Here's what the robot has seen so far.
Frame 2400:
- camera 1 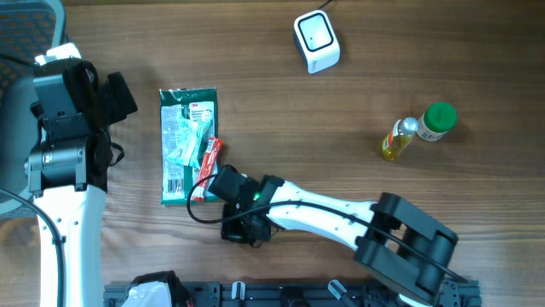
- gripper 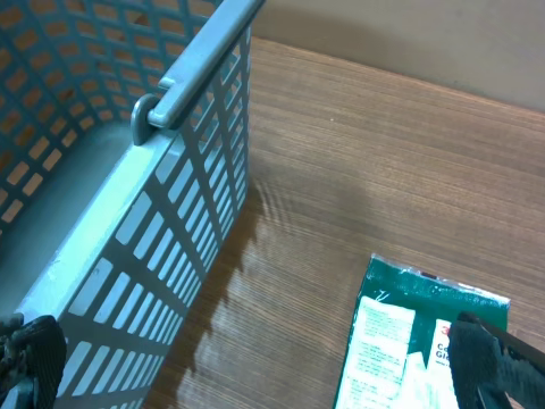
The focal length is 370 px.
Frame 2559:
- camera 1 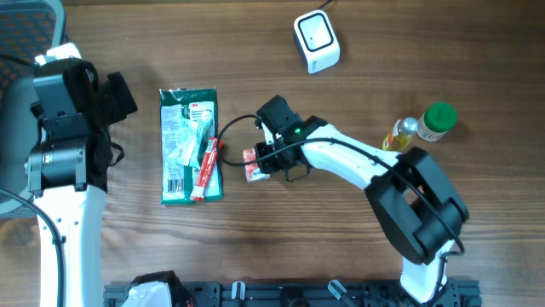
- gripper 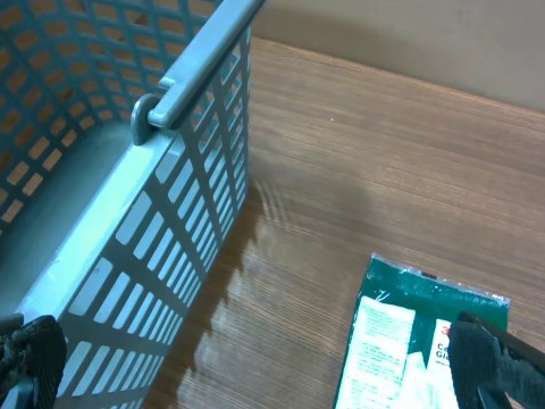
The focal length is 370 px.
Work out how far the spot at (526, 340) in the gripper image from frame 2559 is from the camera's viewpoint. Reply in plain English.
The estimated depth of the spot at (526, 340) in the gripper image from frame 2559 from the camera is 0.356 m.

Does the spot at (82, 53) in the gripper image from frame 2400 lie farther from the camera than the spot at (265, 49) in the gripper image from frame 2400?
no

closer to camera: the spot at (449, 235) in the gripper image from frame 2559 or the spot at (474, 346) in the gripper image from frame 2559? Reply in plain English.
Weighing the spot at (449, 235) in the gripper image from frame 2559 against the spot at (474, 346) in the gripper image from frame 2559 for camera distance, the nearer is the spot at (474, 346) in the gripper image from frame 2559.

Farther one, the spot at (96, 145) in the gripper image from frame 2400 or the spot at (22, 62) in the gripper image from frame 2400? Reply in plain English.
Of the spot at (96, 145) in the gripper image from frame 2400 and the spot at (22, 62) in the gripper image from frame 2400, the one farther from the camera is the spot at (96, 145) in the gripper image from frame 2400.

